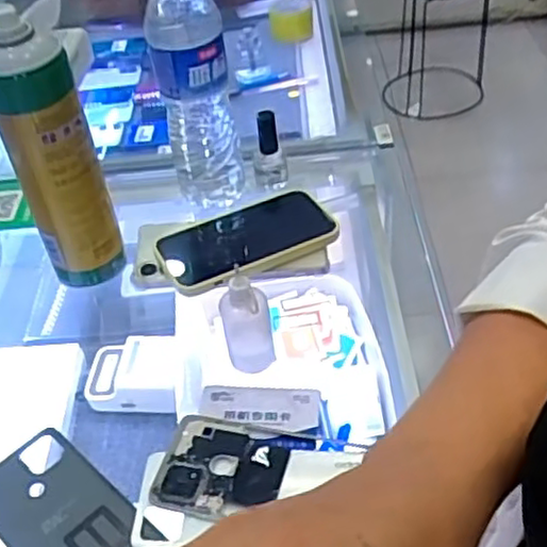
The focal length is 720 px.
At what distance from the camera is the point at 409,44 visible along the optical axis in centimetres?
263.2

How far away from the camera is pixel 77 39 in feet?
2.86

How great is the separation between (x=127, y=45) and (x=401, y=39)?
1422 millimetres

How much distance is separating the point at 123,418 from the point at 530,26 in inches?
93.68

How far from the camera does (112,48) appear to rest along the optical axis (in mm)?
1541

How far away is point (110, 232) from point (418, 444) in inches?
16.07

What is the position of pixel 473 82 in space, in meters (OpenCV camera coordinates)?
(0.676, -0.647, 2.501)

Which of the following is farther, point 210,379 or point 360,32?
point 360,32

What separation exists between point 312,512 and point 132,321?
730mm

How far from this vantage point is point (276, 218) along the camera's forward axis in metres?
0.68

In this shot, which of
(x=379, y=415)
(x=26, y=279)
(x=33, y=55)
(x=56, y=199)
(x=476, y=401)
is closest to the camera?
(x=476, y=401)

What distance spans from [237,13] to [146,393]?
985mm

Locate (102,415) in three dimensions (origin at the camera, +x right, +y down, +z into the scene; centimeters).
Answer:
(-20.2, 16.8, 83.7)

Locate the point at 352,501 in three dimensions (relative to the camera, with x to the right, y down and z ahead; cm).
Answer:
(2.4, 6.9, 21.7)

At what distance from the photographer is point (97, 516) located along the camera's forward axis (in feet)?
1.48

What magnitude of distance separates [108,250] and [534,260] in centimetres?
36.4

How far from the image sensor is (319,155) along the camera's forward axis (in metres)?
0.73

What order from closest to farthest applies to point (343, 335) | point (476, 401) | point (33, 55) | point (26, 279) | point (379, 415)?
point (476, 401)
point (33, 55)
point (379, 415)
point (343, 335)
point (26, 279)

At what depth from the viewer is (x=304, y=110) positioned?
133.5 cm

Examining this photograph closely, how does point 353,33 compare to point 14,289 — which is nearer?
point 14,289

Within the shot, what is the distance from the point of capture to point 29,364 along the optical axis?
2.861ft

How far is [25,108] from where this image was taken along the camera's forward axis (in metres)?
0.50

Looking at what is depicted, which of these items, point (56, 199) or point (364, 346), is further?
point (364, 346)
